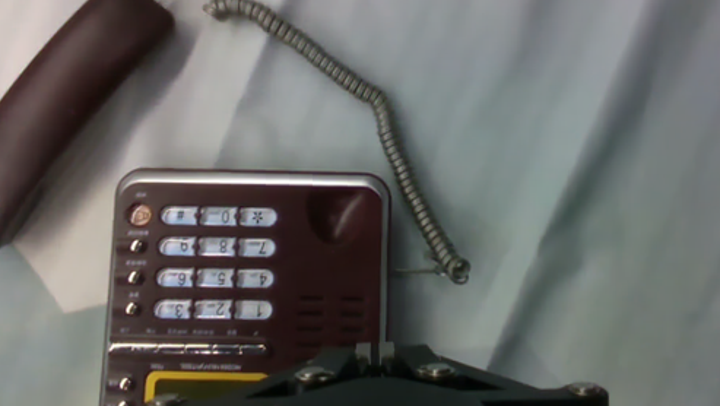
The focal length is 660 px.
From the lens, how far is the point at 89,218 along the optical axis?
16.93 inches

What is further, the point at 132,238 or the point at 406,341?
the point at 406,341

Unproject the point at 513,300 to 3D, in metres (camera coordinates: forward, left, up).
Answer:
(0.418, -0.097, -0.062)

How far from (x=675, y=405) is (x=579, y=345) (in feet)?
0.239

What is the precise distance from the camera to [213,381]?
38.3 cm

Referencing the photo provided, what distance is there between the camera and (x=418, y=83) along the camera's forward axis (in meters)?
0.412

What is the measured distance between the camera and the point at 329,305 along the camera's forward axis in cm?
38.8

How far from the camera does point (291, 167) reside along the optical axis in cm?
42.0

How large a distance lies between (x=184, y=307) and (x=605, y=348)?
0.262 metres

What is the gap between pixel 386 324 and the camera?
391mm

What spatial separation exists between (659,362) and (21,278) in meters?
0.412

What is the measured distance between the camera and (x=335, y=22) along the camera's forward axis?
16.18 inches

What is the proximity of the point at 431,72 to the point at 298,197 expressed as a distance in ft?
0.378

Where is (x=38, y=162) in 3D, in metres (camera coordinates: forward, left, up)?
(0.396, 0.188, 0.024)

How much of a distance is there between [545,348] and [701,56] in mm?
208

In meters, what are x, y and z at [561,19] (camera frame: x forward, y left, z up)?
(0.404, -0.126, 0.115)

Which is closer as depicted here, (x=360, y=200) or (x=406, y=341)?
(x=360, y=200)

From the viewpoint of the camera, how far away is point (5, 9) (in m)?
0.420

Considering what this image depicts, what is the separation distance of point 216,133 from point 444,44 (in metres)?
0.155

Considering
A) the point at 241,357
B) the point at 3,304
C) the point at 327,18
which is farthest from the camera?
the point at 3,304

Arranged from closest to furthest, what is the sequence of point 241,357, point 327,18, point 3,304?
point 241,357, point 327,18, point 3,304

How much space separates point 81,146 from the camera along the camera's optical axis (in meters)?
0.426

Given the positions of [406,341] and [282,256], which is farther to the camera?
[406,341]
